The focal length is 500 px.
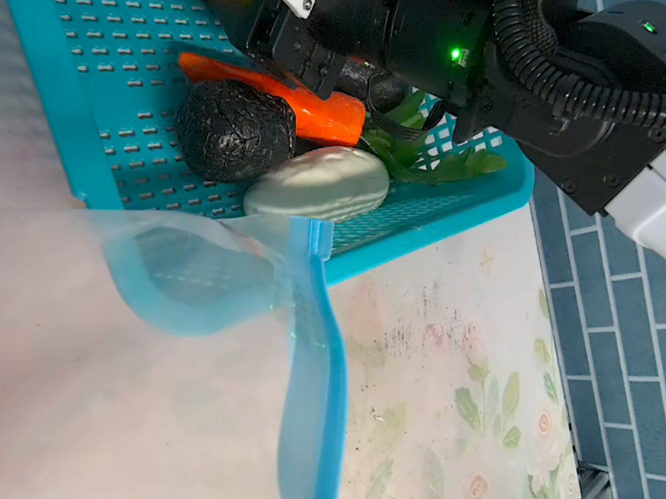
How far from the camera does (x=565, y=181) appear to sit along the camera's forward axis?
0.217m

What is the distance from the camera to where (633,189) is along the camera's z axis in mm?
203

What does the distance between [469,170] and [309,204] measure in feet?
0.502

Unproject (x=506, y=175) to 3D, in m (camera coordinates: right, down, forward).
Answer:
(0.135, -0.050, 0.403)

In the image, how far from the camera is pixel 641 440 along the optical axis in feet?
2.150

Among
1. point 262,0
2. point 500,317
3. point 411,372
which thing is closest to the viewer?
point 262,0

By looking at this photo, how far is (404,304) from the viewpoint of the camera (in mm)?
462

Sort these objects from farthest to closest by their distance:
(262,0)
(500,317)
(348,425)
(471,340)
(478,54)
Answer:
(500,317), (471,340), (348,425), (262,0), (478,54)

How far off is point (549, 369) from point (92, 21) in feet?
1.941

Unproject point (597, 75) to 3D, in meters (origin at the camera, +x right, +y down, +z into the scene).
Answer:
(0.102, -0.061, 0.205)

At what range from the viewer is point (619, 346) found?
66.1cm

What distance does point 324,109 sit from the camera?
13.39 inches

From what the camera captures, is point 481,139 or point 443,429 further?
point 443,429

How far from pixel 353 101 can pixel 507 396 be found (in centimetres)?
37.0

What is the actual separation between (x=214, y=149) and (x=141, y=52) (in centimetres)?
8.5

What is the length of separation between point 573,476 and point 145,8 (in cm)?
67.3

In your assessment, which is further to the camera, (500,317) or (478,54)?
(500,317)

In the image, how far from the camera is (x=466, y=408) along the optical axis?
0.504m

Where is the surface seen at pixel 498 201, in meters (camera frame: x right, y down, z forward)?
(0.123, -0.030, 0.382)

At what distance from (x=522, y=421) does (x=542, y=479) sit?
78 mm

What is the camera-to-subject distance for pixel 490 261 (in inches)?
22.40

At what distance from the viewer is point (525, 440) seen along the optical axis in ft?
1.860

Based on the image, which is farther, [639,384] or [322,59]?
[639,384]
